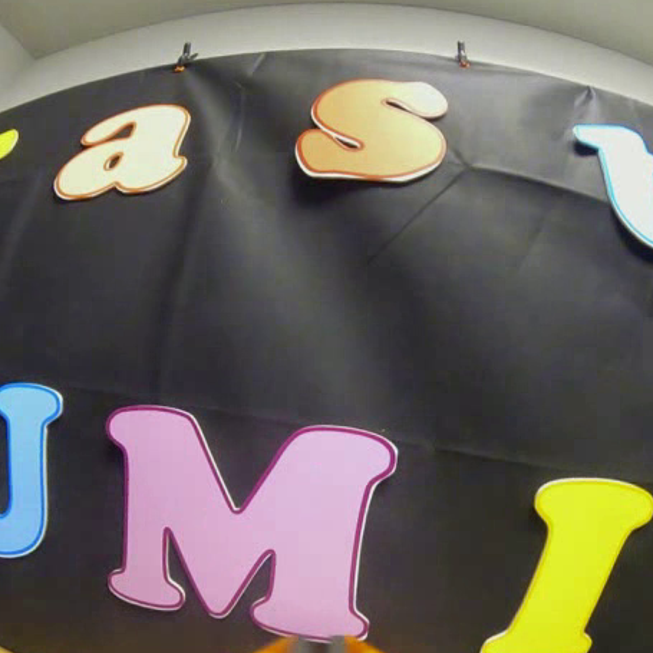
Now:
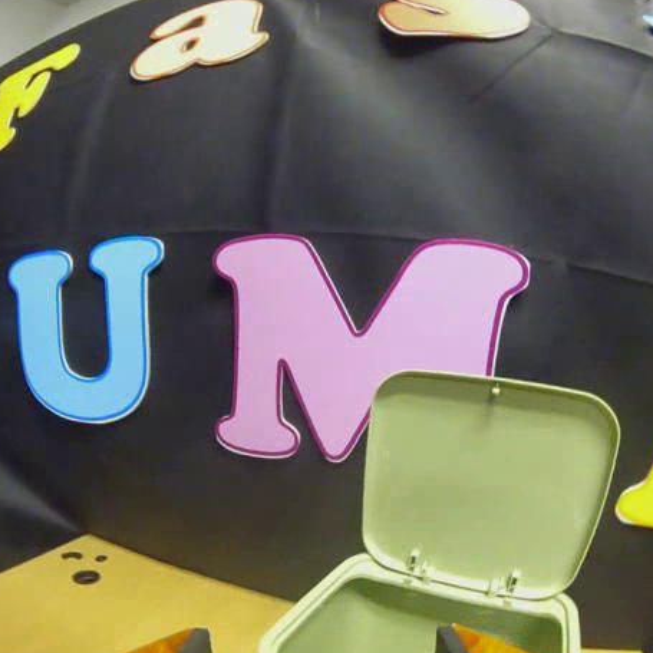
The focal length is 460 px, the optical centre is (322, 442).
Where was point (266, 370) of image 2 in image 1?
[153, 536]
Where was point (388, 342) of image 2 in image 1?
[263, 521]
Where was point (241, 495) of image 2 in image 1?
[134, 630]
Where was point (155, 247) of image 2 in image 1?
[55, 400]
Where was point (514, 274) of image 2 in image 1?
[382, 461]
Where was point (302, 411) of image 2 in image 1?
[186, 573]
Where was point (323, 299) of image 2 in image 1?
[205, 476]
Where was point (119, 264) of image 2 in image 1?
[21, 411]
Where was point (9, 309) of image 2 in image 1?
out of view
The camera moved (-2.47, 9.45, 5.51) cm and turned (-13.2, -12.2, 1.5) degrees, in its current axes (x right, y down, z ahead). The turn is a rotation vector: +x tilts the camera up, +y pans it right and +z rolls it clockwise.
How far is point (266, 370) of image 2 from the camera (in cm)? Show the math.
In image 1: (153, 536)
Lens distortion: too large to triangulate
Depth ≈ 52.9 cm
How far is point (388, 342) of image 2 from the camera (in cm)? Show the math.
In image 1: (263, 521)
Lens distortion: too large to triangulate
Depth ≈ 46.9 cm
